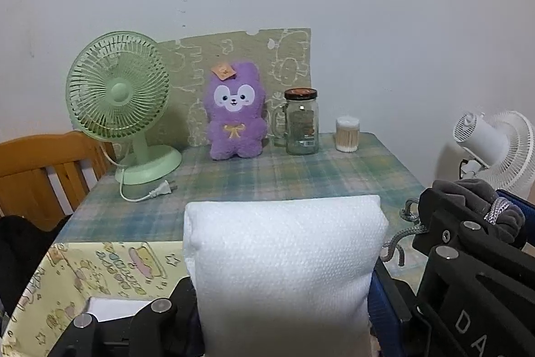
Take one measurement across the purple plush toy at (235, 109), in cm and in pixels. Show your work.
True size ≈ 12.6 cm
Edge pixels: (206, 112), (262, 108)
Size in pixels = √((262 − 206)² + (112 − 108)²) = 56 px
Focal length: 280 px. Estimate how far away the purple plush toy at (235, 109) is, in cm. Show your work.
Depth = focal length × true size ÷ size in pixels = 280 × 12.6 ÷ 56 = 63.0 cm
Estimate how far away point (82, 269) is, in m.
0.246
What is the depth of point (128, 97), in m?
0.428
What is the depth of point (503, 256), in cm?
6.4
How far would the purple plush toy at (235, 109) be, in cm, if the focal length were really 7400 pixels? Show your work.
Depth = focal length × true size ÷ size in pixels = 7400 × 12.6 ÷ 56 = 1665.0 cm
